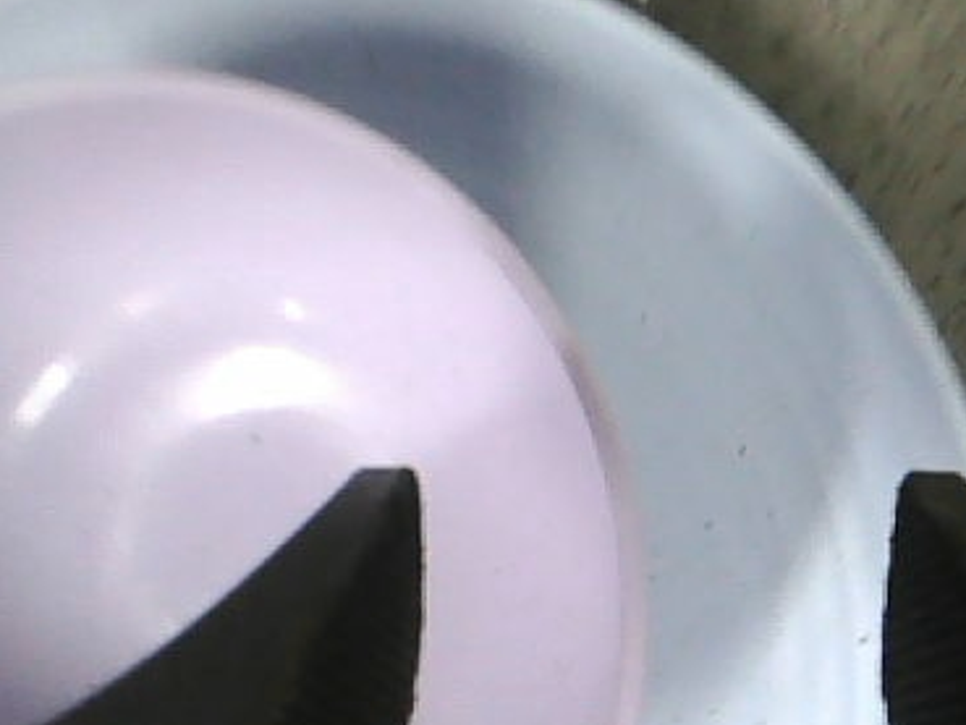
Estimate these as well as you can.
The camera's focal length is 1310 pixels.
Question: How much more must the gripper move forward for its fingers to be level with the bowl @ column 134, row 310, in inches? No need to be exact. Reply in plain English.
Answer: Ignoring sideways offset, the bowl @ column 134, row 310 is ahead of the fingertips along the gripper's axis by 3 inches.

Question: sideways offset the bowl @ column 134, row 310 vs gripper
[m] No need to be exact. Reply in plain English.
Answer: To be in line with the bowl @ column 134, row 310, the fingertips should slide 0.08 metres left.

